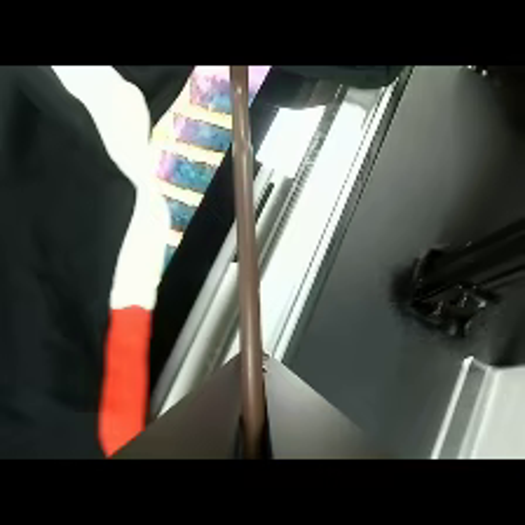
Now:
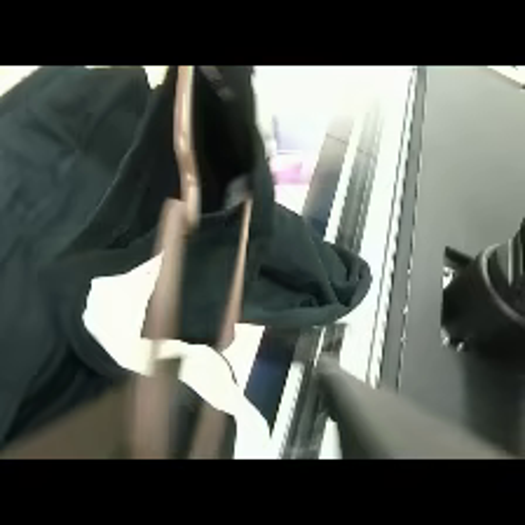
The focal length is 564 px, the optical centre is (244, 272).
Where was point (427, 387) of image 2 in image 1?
[432, 107]
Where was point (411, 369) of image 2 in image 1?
[418, 88]
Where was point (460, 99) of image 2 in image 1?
out of view
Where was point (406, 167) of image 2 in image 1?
out of view
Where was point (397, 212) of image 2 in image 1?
out of view
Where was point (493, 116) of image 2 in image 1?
out of view
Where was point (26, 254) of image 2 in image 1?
out of view
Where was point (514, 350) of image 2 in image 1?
out of view
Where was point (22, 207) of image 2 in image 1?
out of view
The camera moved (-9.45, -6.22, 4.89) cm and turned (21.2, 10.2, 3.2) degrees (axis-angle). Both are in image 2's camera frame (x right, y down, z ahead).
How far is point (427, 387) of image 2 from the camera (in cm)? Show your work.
Match in image 1: (432, 107)
Lens distortion: small
Corrected for the turn = (432, 107) rotated by (-21.2, -10.2, -3.2) degrees = (317, 316)
Disparity in x = 317 - 427 = -110 px
Pixels from centre = 317 - 244 = 73 px
Depth = (focal length × move right - pixels from centre × move ahead) / disparity = (564 × (-9.45) - 73 × 4.89) / (-110) = (-5329.8 - 356.97) / (-110) = -5686.77 / (-110) = 51.7 cm
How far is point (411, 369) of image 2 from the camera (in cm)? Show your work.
Match in image 1: (418, 88)
Lens distortion: small
Corrected for the turn = (418, 88) rotated by (-21.2, -10.2, -3.2) degrees = (302, 300)
Disparity in x = 302 - 411 = -109 px
Pixels from centre = 302 - 244 = 58 px
Depth = (focal length × move right - pixels from centre × move ahead) / disparity = (564 × (-9.45) - 58 × 4.89) / (-109) = (-5329.8 - 283.62) / (-109) = -5613.42 / (-109) = 51.5 cm
